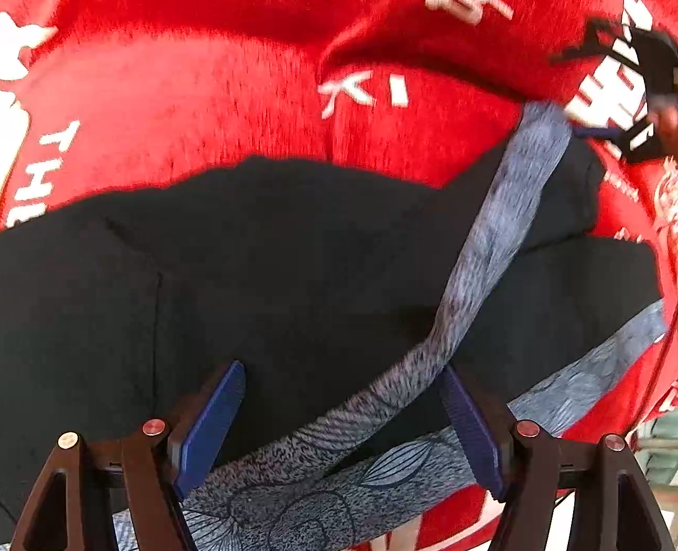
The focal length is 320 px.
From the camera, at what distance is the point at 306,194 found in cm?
16.0

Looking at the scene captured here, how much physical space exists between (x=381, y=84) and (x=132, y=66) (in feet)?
0.749

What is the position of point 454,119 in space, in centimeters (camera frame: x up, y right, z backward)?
(15.4, 11.4, -27.7)

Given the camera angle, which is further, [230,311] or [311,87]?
[311,87]

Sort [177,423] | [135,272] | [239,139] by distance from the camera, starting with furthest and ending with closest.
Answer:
1. [239,139]
2. [135,272]
3. [177,423]

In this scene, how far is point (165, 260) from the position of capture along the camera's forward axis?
0.132 m

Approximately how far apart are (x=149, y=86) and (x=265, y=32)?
0.127 metres

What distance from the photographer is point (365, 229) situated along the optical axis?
15.5 cm

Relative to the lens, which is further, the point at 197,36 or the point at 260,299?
the point at 197,36

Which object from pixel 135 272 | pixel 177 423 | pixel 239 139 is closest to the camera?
pixel 177 423

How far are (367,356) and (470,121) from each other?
0.903 feet

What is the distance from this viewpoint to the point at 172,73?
19.8 centimetres

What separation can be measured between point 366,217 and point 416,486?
13.4cm

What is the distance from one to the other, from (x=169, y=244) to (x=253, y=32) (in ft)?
0.788

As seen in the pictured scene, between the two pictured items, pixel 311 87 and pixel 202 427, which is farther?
pixel 311 87

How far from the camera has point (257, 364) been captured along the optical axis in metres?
0.121

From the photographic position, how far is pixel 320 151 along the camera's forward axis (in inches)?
8.95

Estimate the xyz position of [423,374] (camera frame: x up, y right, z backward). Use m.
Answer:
(-0.039, 0.033, -0.120)

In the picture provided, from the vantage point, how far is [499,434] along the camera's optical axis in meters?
0.071

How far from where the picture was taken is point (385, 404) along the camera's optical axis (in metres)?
0.119

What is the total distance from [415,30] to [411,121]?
4.30 inches

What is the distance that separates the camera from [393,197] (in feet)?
0.549

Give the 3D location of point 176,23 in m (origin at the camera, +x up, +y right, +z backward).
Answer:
(0.231, -0.149, -0.200)
